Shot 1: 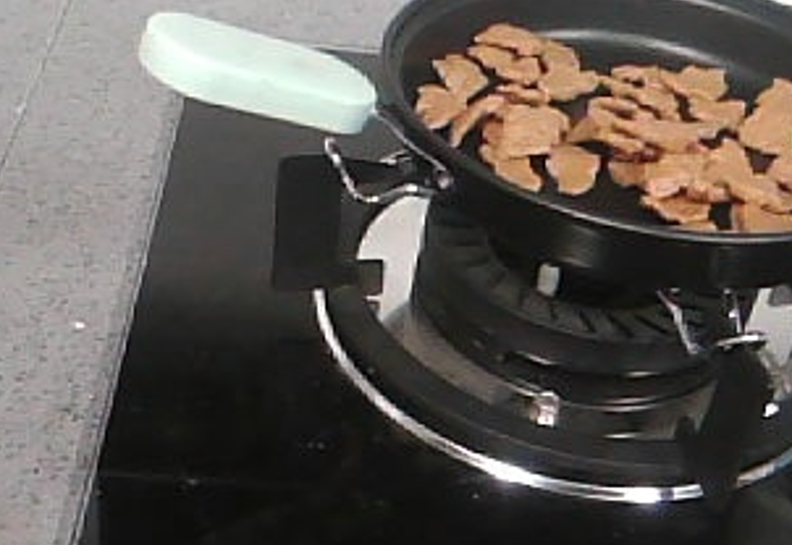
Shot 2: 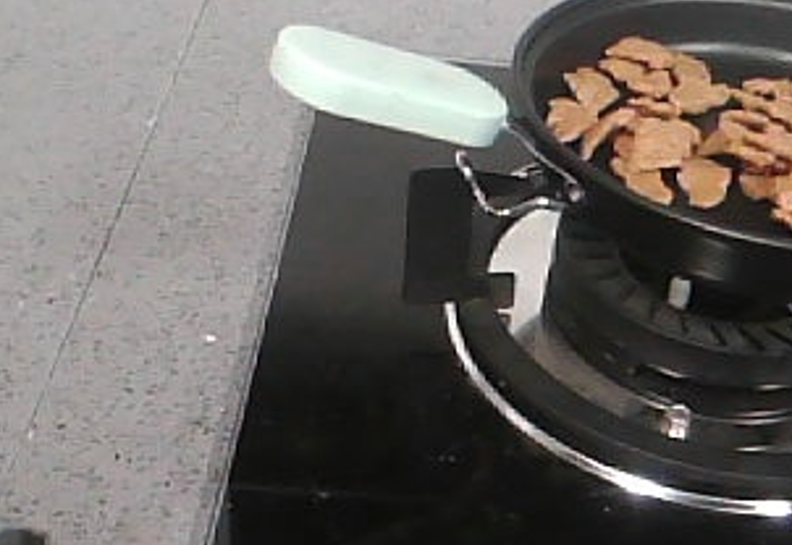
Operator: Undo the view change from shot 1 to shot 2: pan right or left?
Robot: Right
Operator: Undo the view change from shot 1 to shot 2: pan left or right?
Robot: Right
